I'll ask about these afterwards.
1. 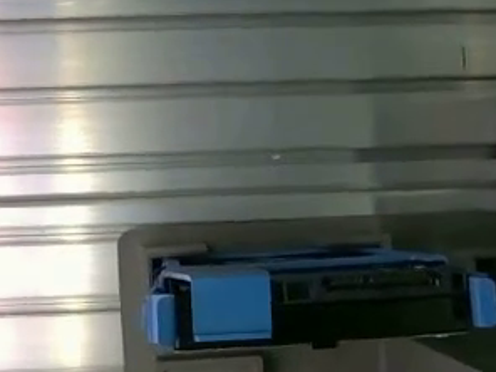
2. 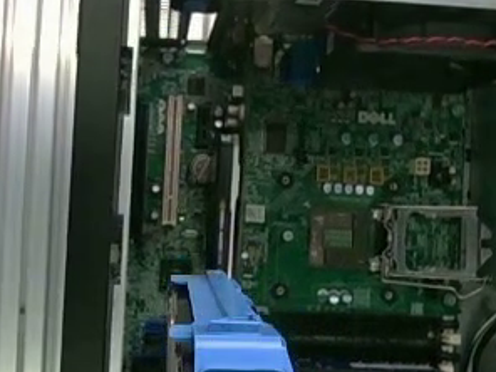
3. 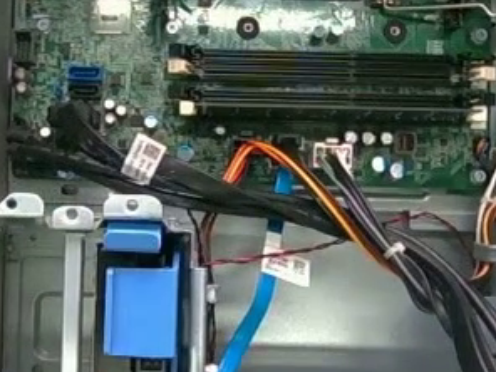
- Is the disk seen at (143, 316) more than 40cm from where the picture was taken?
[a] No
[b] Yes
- [a] No
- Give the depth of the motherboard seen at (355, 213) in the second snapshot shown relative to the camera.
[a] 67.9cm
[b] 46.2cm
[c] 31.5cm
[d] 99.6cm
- [b] 46.2cm
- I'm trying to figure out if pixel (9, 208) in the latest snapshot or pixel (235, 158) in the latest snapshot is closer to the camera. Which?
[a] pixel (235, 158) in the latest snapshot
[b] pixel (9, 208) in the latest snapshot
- [b] pixel (9, 208) in the latest snapshot
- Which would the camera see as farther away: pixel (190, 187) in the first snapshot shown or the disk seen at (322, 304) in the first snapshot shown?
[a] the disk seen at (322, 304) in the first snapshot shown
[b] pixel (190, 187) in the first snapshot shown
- [b] pixel (190, 187) in the first snapshot shown
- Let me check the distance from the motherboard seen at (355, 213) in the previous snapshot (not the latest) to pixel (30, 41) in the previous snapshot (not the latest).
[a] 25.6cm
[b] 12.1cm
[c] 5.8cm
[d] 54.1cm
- [a] 25.6cm
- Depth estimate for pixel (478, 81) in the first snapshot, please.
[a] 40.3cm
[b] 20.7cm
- [a] 40.3cm
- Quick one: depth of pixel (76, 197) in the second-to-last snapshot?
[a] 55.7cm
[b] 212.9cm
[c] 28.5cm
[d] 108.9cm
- [c] 28.5cm
